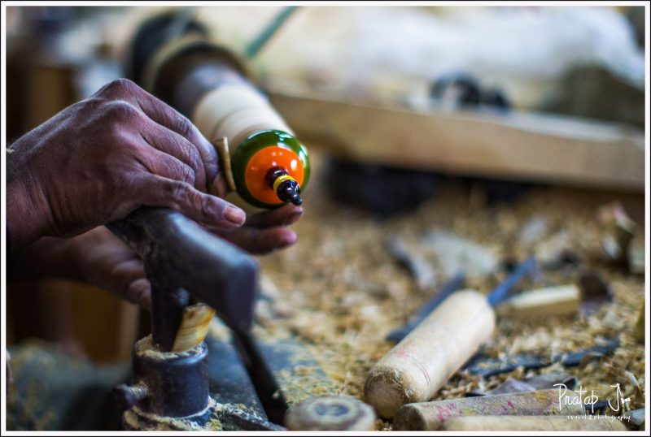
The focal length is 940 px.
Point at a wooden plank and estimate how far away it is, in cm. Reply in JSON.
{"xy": [474, 140], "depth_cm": 115.2}
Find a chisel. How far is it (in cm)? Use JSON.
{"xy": [436, 347], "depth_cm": 72.0}
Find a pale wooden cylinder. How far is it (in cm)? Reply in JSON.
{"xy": [487, 408], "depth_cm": 66.5}
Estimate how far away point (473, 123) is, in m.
1.143
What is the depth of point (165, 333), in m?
0.638
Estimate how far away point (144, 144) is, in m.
0.650
